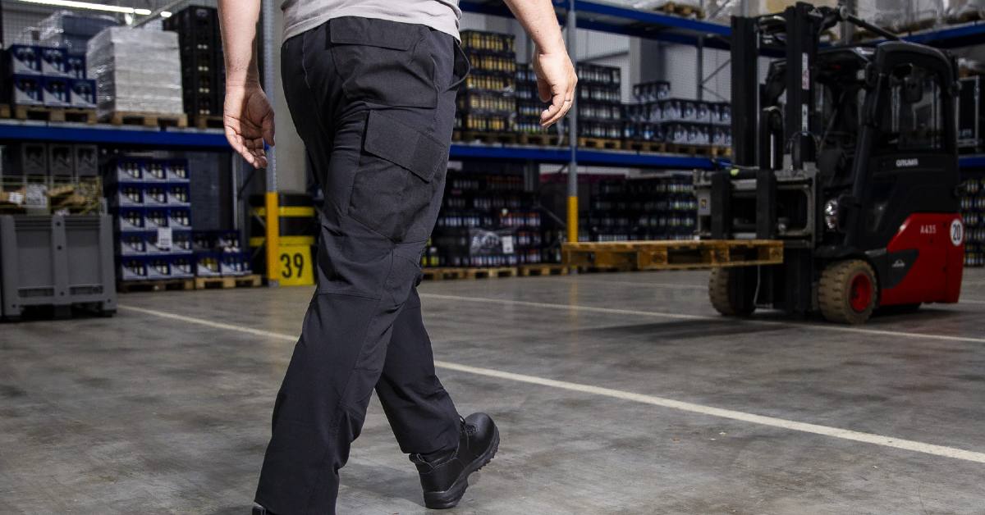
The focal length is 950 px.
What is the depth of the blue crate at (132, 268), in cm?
1103.5
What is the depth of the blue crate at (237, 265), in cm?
1180.5
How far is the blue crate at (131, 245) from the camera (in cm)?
1102.3
